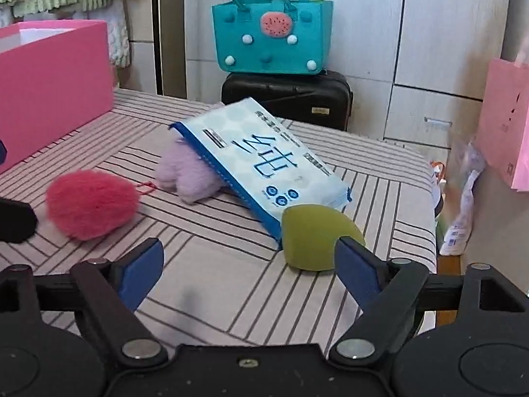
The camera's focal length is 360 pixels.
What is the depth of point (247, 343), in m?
0.17
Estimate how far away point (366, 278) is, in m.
0.11
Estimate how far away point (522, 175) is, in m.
0.59
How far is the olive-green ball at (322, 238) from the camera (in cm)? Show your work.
Physical size ~ 4.9 cm
Edge pixels: (281, 238), (364, 238)
Size in the image = 364 - 281 = 83 px
Distance = focal length * physical size / size in the image = 360 * 4.9 / 83 = 21.3 cm
